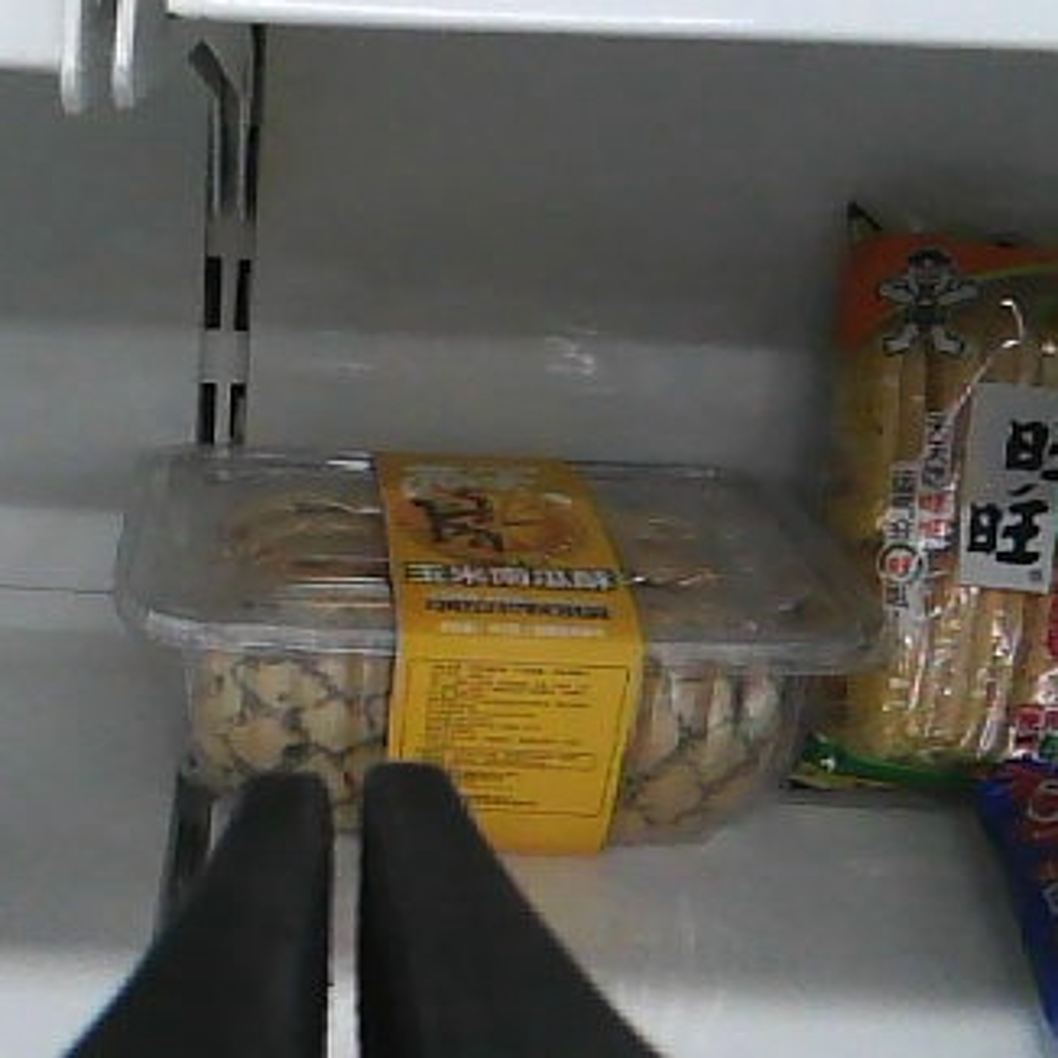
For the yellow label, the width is 7 cm.
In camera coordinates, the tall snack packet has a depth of 55 cm.
